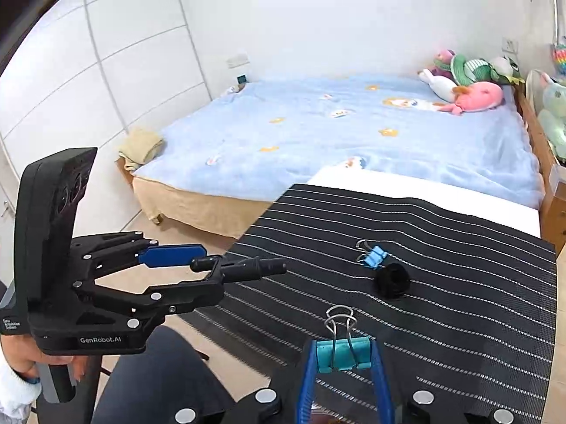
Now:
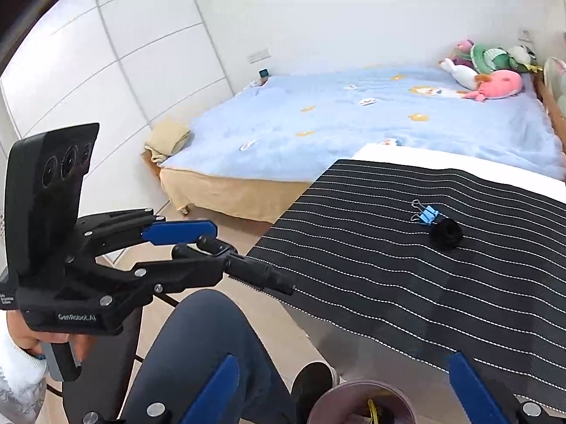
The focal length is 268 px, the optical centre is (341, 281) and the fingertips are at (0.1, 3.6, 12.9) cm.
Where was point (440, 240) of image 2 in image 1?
[384, 289]
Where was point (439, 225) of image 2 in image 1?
[385, 270]
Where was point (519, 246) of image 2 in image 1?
[475, 292]
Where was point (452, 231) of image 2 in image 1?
[398, 279]
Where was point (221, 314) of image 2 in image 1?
[176, 350]
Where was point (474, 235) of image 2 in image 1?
[425, 279]
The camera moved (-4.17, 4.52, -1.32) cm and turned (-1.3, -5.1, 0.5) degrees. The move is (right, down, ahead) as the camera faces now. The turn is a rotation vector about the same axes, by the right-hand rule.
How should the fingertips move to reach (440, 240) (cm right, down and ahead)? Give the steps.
Match in image 1: (384, 289)
Lens distortion: small
Corrected for the turn = (384, 289) rotated by (1.3, 5.1, -0.5) degrees = (409, 283)
Shift in y = 283 - 240 = 43 px
Pixels from centre = 283 - 281 = 2 px
Depth = (focal length * move down - pixels from centre * move ahead) / shift = (268 * 4.52 - 2 * (-1.32)) / 43 = (1211.36 - (-2.64)) / 43 = 1214 / 43 = 28.2 cm
Right of the camera ≈ 11.0 cm
Down from the camera ≈ -4.5 cm
Offset = (right, down, depth) - fingertips = (11.0, -4.5, 28.2) - (0.1, 3.6, 12.9) = (10.9, -8.1, 15.3) cm
Between the fingers? no
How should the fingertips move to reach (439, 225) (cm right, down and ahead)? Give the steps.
Match in image 1: (385, 270)
Lens distortion: too large to triangulate
Estimated depth ≈ 28.0 cm
Right of the camera ≈ 10.9 cm
Down from the camera ≈ -6.2 cm
Offset = (right, down, depth) - fingertips = (10.9, -6.2, 28.0) - (0.1, 3.6, 12.9) = (10.8, -9.8, 15.1) cm
Between the fingers? no
